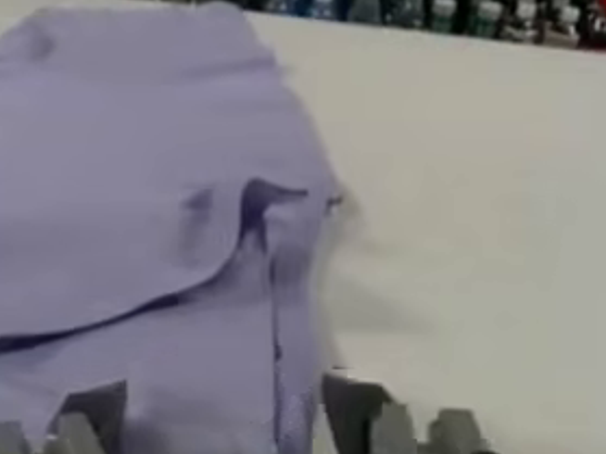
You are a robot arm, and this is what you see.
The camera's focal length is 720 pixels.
**From where the camera is, is the surface at (257, 203) the more distant one compared to the surface at (392, 161)? Answer yes or no.**
no

**The surface at (520, 161) further away than the surface at (159, 352)? Answer yes or no.**
yes

**What depth does the camera see the surface at (292, 437) at? Report lengths in centimetres.**
around 23.4 cm

**depth from camera for the surface at (192, 53)
Report lengths in centimetres.**
around 49.5 cm

**What's the distance from my viewpoint to the surface at (218, 298)? Report lengths in centimetres.**
around 28.7 cm

**How far does the surface at (292, 437) sit from the surface at (520, 161)? Report lengths in centimetres.**
around 24.6 cm

**Quick check: how far is the surface at (257, 203) from the surface at (192, 53)? Report lengths in centimetres.**
around 19.9 cm

**What is the true 3D distance from the surface at (218, 298) to the surface at (159, 352)? Report lengths in centimetres.**
around 3.8 cm

